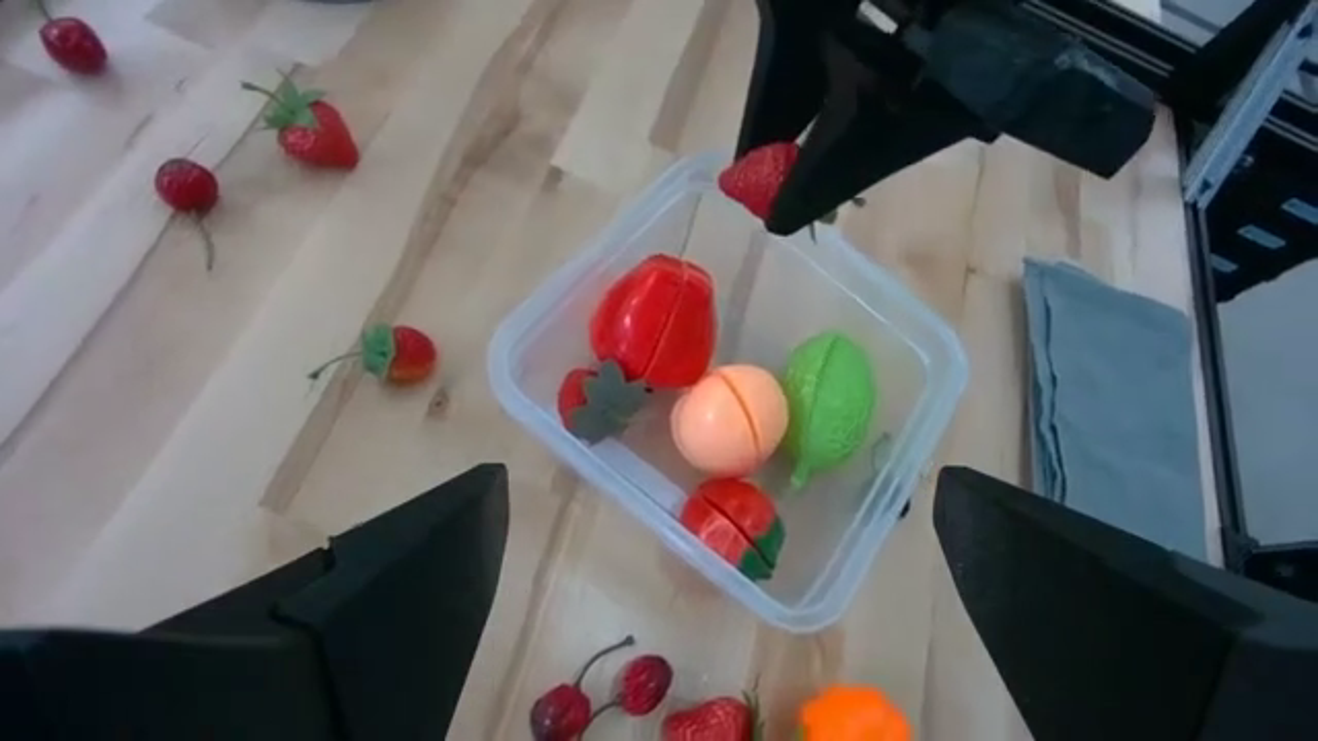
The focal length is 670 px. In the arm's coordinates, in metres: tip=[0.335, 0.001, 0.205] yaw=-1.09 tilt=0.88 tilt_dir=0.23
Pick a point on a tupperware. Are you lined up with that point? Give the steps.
Tupperware: pixel (798, 287)
Where the gripper would land, going straight down: (558, 640)
Error right in the image ≈ 0.123 m
Error up in the image ≈ 0.194 m
Image right, in the arm's axes = (cos(yaw), sin(yaw)) = (cos(-1.09), sin(-1.09)) = (0.462, -0.887)
Image up, in the arm's axes = (-sin(yaw), cos(yaw)) = (0.887, 0.462)
Move = error right · image right + error up · image up = 0.123 · (0.462, -0.887) + 0.194 · (0.887, 0.462) = (0.229, -0.019) m
New position = tip + move = (0.335, 0.001) + (0.229, -0.019) = (0.564, -0.018) m
Distance to move = √(0.229² + (-0.019)²) = 0.230 m
Lined up (within 0.02 m)? 0.230 ≥ 0.02, so no
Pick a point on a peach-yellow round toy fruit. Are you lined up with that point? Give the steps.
Peach-yellow round toy fruit: pixel (730, 412)
Where the gripper would land, going straight down: (558, 640)
Error right in the image ≈ 0.058 m
Error up in the image ≈ 0.086 m
Image right, in the arm's axes = (cos(yaw), sin(yaw)) = (cos(-1.09), sin(-1.09)) = (0.462, -0.887)
Image up, in the arm's axes = (-sin(yaw), cos(yaw)) = (0.887, 0.462)
Move = error right · image right + error up · image up = 0.058 · (0.462, -0.887) + 0.086 · (0.887, 0.462) = (0.103, -0.012) m
New position = tip + move = (0.335, 0.001) + (0.103, -0.012) = (0.438, -0.011) m
Distance to move = √(0.103² + (-0.012)²) = 0.104 m
Lined up (within 0.02 m)? 0.104 ≥ 0.02, so no
